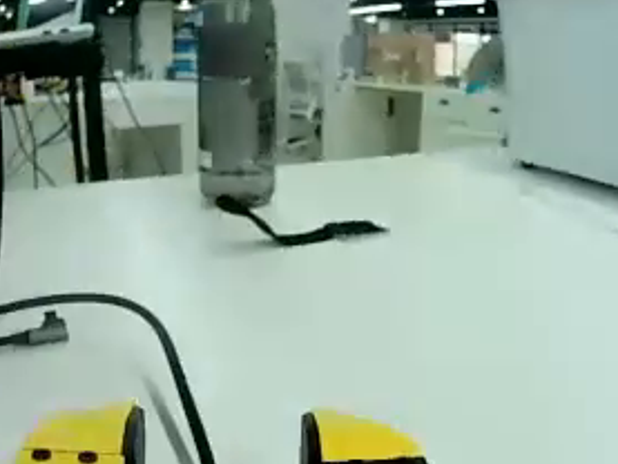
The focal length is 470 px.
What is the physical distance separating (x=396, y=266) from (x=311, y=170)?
29.9 centimetres

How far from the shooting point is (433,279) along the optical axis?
11.60 inches

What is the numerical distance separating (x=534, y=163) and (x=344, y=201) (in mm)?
358

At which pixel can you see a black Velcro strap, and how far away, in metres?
[320,235], 0.358 metres

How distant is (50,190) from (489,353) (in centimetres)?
44.1

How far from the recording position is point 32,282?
0.253m

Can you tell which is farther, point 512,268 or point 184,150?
point 184,150

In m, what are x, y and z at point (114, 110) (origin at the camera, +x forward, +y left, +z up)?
(1.877, 0.838, 0.526)

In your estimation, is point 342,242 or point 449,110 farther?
point 449,110

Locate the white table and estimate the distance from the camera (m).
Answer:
(549, 317), 0.247 m

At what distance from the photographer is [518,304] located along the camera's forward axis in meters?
0.263

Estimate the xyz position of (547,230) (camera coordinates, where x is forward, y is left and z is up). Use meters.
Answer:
(0.392, -0.219, -0.004)

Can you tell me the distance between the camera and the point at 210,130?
407 mm

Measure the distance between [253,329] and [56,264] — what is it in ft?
0.487

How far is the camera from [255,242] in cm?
34.7

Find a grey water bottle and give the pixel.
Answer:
(237, 81)

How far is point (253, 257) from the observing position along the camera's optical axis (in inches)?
12.54

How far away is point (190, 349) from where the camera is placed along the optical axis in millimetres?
210

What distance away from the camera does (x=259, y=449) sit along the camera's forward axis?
0.503 ft
